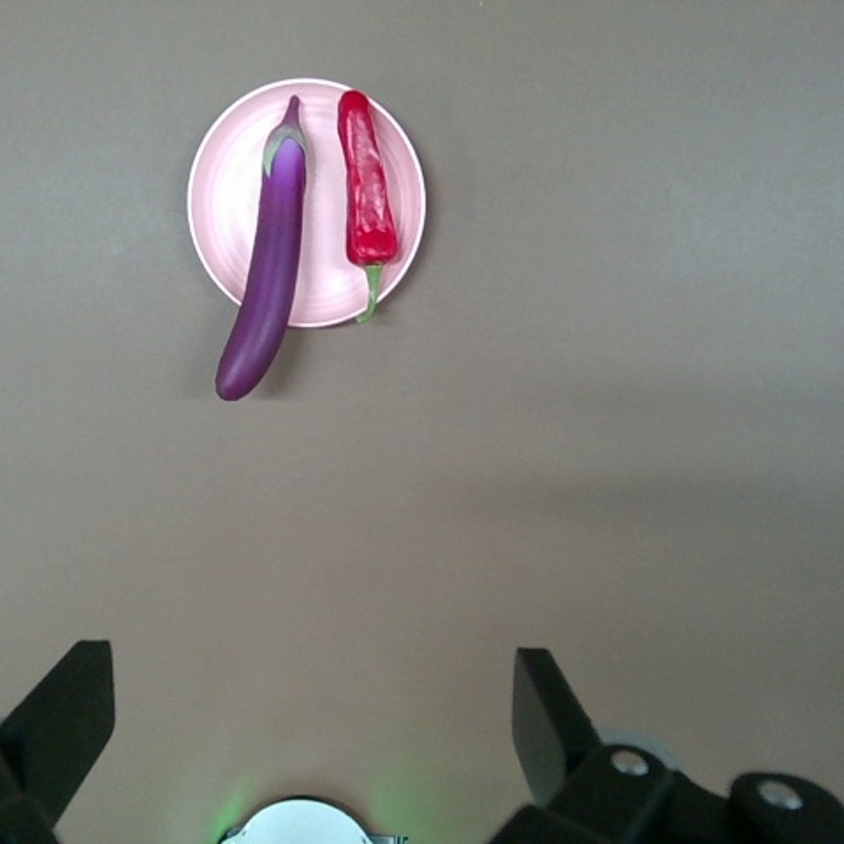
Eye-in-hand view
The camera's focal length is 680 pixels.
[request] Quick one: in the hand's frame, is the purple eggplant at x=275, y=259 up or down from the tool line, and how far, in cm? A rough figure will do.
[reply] up: 16 centimetres
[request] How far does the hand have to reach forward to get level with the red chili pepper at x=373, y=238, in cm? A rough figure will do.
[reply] 40 centimetres
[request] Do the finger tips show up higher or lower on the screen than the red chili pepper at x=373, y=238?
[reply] lower
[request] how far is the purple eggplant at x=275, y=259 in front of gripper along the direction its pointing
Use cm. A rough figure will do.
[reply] 39 centimetres
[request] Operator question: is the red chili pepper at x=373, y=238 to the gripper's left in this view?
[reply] no
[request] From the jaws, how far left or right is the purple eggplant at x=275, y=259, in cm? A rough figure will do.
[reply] left: 6 centimetres
